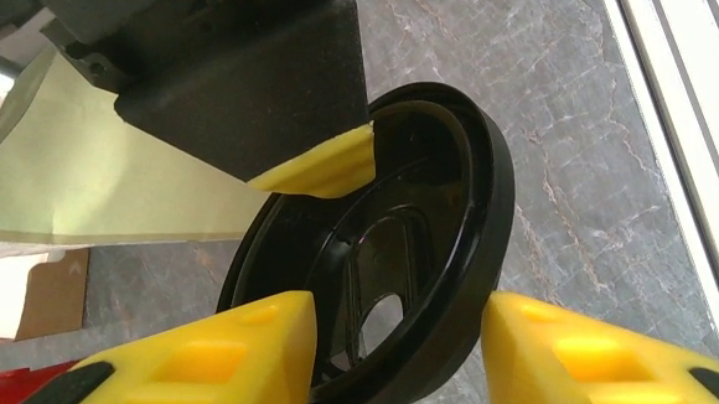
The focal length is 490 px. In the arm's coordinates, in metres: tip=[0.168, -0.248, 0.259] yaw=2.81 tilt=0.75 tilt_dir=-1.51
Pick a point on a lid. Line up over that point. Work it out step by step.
Lid: pixel (410, 231)
Going straight down, the gripper lands at: (400, 311)
Error right in the image ~ -0.011 m (measured in the arm's xy plane; from this camera angle, the point appears right of the landing spot)
Error up in the image ~ 0.017 m
Image right, in the arm's axes = (cos(yaw), sin(yaw)) = (cos(2.81), sin(2.81)) = (-0.946, 0.326)
Image up, in the arm's axes = (-sin(yaw), cos(yaw)) = (-0.326, -0.946)
Move = error right * image right + error up * image up = -0.011 * (-0.946, 0.326) + 0.017 * (-0.326, -0.946) = (0.005, -0.020) m
New position = tip + move = (0.168, -0.248) + (0.005, -0.020) = (0.173, -0.268) m
Length of the move = sqrt(0.005**2 + (-0.020)**2) = 0.021 m
Lined up already (within 0.02 m)? 0.021 >= 0.02, so no
